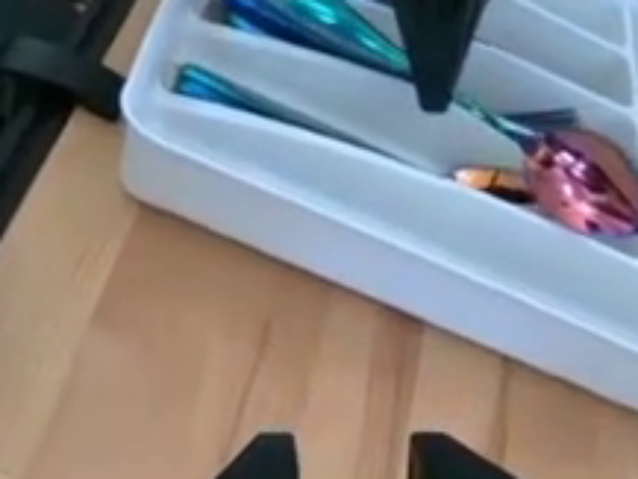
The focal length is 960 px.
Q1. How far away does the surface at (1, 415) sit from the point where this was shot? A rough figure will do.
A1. 13 in

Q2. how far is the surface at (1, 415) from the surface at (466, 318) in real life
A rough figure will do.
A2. 8 in

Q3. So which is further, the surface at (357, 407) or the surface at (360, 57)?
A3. The surface at (360, 57)

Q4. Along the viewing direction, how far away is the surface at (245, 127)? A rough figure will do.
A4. 17 in

